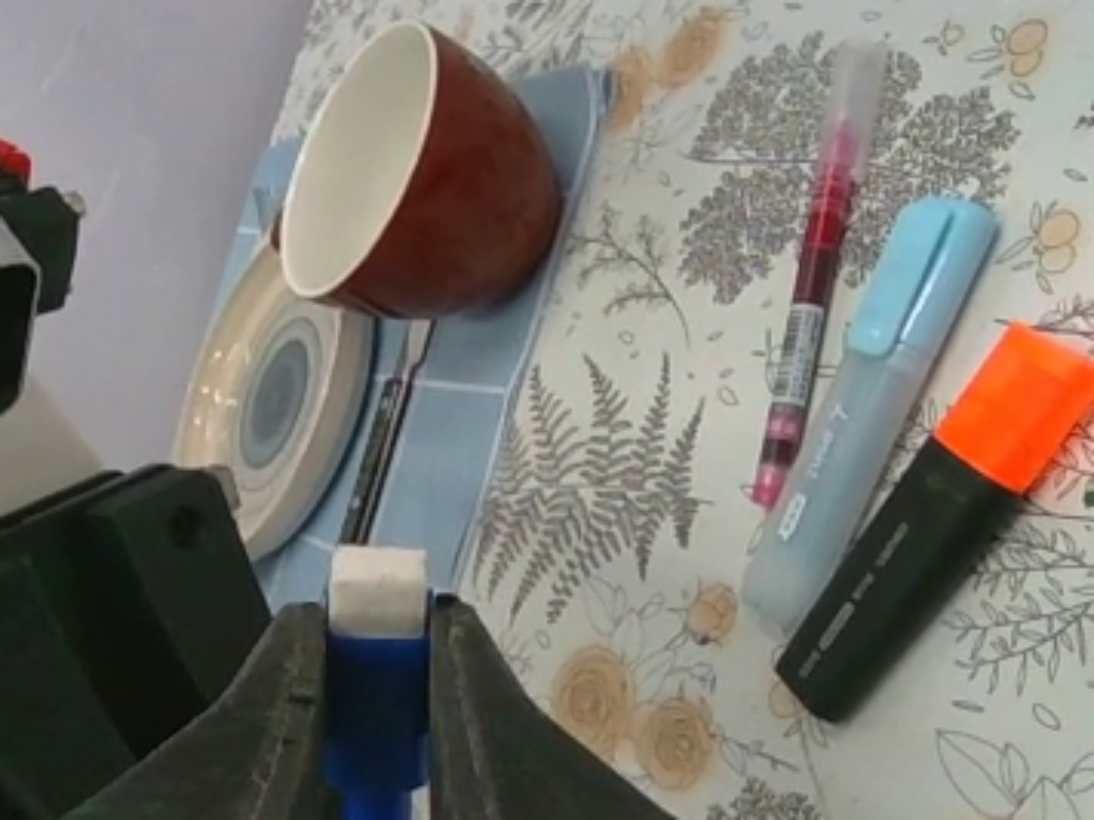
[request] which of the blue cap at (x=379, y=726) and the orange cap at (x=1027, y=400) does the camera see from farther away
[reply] the orange cap
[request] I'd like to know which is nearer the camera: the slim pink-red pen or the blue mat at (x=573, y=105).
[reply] the slim pink-red pen
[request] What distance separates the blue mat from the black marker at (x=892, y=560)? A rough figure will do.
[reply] 26 cm
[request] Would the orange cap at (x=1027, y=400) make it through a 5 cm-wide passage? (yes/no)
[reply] yes
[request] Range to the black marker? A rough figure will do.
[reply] 29 cm
